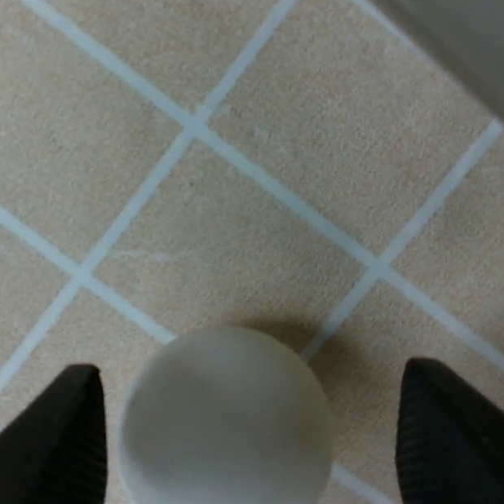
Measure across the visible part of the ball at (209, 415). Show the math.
Physical size ~ 3.7 cm
Edges: (121, 415), (329, 415)
Size in pixels = 329 - 121 = 208 px
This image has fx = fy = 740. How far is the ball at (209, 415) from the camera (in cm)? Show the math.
Depth = focal length * physical size / size in pixels = 740 * 3.7 / 208 = 13.2 cm
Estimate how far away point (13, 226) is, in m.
0.154
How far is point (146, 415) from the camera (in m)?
0.128
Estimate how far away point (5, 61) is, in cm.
15.0
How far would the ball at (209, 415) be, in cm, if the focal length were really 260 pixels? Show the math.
Depth = focal length * physical size / size in pixels = 260 * 3.7 / 208 = 4.6 cm
